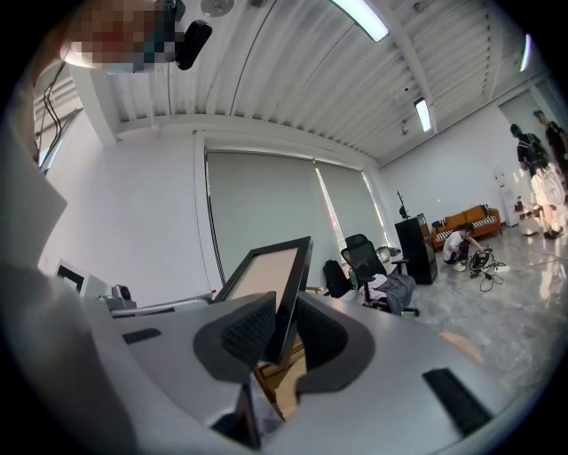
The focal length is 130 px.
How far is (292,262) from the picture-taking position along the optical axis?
0.486ft

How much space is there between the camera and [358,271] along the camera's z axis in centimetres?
157.6

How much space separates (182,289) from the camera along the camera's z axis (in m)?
0.875

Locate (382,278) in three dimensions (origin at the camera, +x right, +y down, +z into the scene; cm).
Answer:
(116.3, 62.0, 135.3)

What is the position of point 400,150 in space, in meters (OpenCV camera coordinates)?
(3.283, -2.190, 2.841)

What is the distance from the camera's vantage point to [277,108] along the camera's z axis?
4.921ft

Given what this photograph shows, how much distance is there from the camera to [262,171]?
176.2 cm

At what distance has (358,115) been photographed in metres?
1.807

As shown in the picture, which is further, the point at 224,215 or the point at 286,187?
the point at 286,187

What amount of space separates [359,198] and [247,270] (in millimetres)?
3228

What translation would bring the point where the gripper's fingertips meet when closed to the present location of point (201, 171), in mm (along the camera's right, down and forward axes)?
(-846, -619, 1066)

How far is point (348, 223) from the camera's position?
233.9 cm

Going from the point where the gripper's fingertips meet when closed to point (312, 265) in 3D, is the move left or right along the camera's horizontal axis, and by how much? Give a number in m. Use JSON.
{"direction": "right", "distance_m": 0.370}

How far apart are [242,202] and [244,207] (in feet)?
0.229

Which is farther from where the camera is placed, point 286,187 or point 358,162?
point 358,162

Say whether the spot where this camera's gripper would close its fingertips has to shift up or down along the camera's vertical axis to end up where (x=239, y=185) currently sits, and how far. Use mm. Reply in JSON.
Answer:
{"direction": "up", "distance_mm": 564}

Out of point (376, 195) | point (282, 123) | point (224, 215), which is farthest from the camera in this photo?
point (376, 195)

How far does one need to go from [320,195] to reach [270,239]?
1.211 metres

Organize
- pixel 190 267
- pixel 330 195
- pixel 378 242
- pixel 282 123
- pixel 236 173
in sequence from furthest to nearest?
pixel 378 242 → pixel 330 195 → pixel 282 123 → pixel 236 173 → pixel 190 267

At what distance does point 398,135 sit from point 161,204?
4.666 metres

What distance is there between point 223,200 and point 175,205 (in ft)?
1.698

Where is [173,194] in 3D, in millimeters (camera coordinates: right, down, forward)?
(-1041, -303, 1010)

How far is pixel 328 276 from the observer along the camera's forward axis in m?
1.712

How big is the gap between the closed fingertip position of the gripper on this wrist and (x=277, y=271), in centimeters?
3.9

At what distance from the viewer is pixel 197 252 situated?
39.46 inches

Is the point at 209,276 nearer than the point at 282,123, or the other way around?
the point at 209,276

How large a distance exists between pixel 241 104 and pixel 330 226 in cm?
215.9
